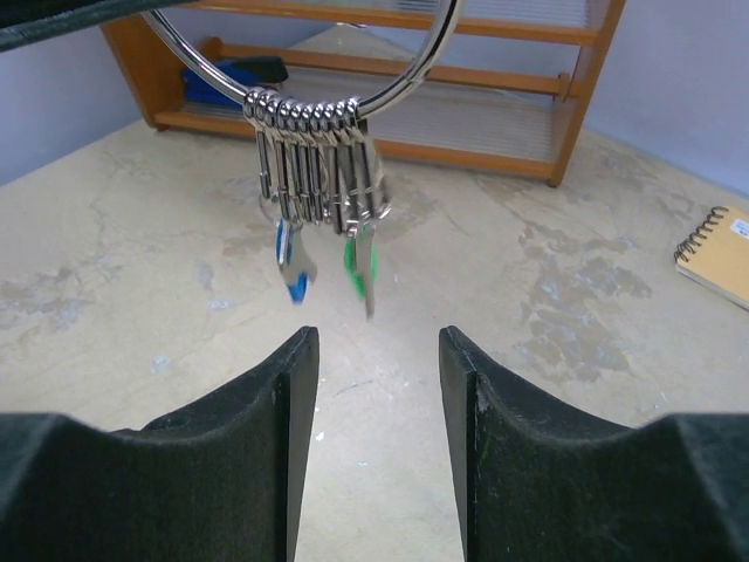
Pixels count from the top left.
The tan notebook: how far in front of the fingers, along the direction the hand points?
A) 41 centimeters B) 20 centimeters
B
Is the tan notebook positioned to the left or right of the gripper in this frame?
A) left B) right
B
